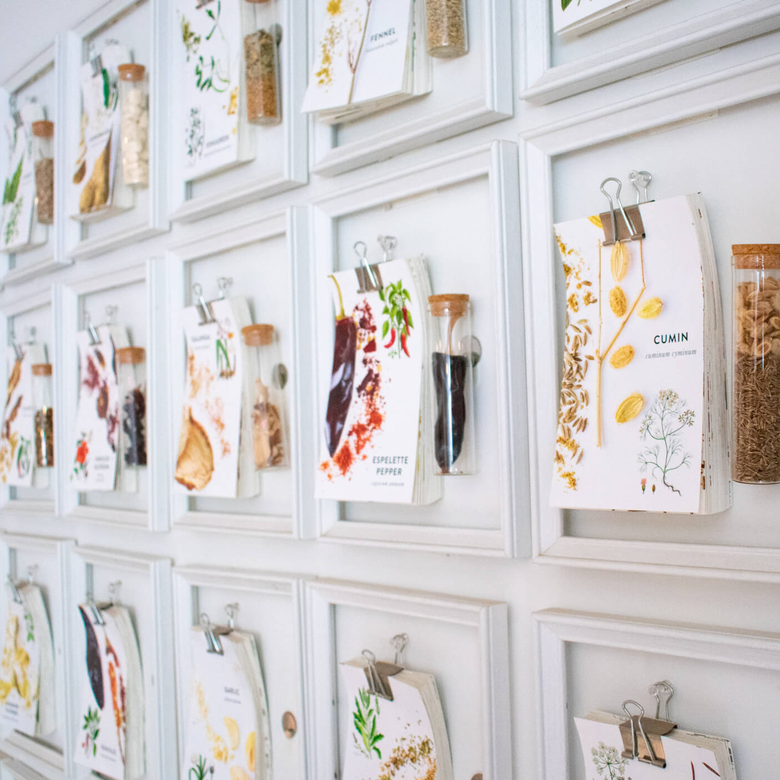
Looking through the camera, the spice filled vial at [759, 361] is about 52.1 centimeters away.
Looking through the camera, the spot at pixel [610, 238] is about 57.9 centimeters away.
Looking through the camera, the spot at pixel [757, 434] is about 52.3 centimeters away.
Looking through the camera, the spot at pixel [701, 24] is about 55.6 centimeters away.
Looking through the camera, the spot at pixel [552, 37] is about 63.9 centimeters away.
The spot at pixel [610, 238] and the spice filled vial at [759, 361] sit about 10.9 centimeters from each other.
